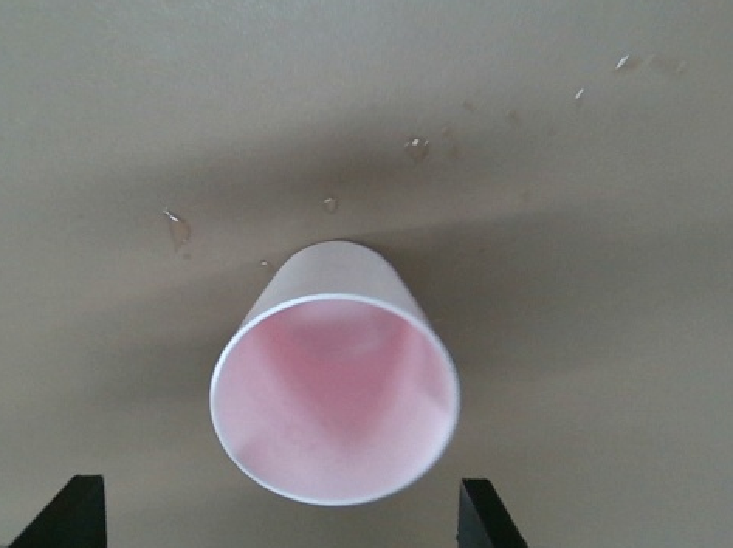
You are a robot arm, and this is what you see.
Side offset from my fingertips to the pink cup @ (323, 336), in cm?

1 cm right.

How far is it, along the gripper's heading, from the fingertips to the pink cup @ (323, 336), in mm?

Approximately 101 mm.

